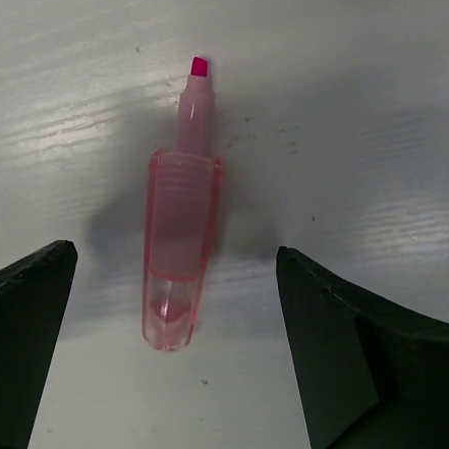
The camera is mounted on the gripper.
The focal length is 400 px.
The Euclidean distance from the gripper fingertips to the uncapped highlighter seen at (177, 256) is 0.2 in.
